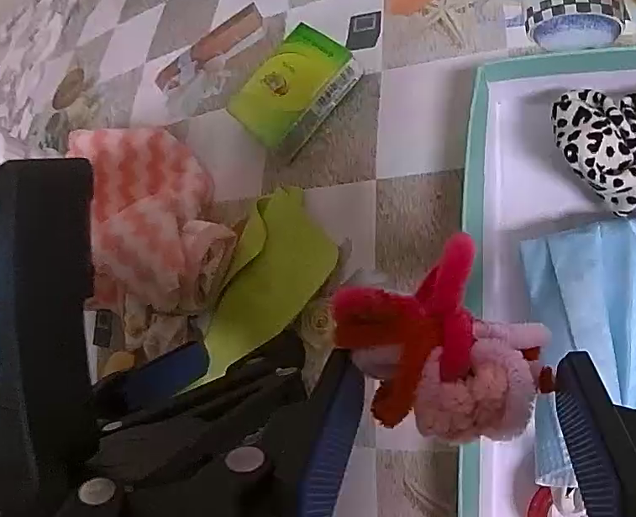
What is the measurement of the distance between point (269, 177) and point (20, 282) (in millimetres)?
179

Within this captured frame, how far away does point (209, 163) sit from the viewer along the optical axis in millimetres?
301

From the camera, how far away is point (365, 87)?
258mm

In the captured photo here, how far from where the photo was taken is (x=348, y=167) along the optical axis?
0.821ft

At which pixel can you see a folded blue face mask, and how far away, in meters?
[622, 307], 0.150 meters

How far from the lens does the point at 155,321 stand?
265 mm

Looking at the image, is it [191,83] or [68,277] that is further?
[191,83]

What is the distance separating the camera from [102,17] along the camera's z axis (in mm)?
434

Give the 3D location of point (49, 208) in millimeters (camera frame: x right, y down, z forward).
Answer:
(-70, -11, 119)

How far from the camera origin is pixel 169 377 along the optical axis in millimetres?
231

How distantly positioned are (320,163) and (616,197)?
0.482 feet

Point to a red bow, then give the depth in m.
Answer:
[445, 357], 0.112 m

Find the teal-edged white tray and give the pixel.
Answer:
[475, 223]

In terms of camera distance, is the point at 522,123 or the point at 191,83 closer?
the point at 522,123

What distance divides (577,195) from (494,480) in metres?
0.12

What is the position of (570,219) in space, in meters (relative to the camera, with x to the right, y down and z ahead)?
(0.101, -0.015, 0.189)

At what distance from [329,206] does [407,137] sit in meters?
0.05

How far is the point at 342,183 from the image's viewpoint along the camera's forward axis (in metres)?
0.25

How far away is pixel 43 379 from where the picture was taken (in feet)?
0.36
